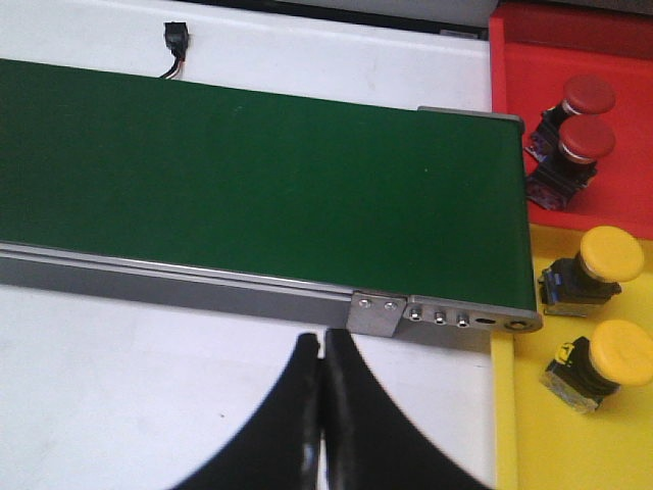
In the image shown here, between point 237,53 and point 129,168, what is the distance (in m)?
0.216

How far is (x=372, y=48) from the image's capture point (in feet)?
1.672

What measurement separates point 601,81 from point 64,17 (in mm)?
508

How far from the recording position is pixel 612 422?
33.5 cm

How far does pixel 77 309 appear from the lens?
1.194 ft

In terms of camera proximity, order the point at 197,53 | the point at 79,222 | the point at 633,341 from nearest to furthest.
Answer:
the point at 633,341, the point at 79,222, the point at 197,53

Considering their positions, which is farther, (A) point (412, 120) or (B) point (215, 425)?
(A) point (412, 120)

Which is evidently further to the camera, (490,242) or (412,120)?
(412,120)

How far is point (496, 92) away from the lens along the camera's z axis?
439mm

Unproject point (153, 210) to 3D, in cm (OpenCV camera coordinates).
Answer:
(-10.9, -1.4, 32.4)

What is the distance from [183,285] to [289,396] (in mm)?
253

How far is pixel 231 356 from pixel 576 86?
32.4cm

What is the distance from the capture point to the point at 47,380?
33.9 cm

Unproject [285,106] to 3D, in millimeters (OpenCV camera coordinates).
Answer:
(-28, -93, 372)

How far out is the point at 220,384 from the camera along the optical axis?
1.119ft

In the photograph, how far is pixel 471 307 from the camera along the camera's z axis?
29.9 centimetres

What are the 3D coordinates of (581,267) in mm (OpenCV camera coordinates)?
(165, 22, 325)

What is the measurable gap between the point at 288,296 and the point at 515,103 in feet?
1.001

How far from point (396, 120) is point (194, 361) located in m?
0.224

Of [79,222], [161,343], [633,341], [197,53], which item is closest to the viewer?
[633,341]

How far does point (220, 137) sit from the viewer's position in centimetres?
35.6

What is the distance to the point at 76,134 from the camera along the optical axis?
1.156 feet

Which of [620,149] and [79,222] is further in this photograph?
[620,149]
